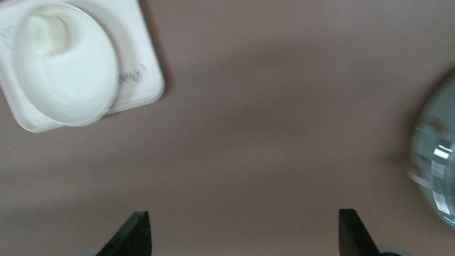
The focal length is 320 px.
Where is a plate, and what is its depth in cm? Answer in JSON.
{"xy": [64, 59], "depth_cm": 52.4}
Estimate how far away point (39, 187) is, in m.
0.608
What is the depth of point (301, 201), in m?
0.506
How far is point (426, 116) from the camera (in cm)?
41.3
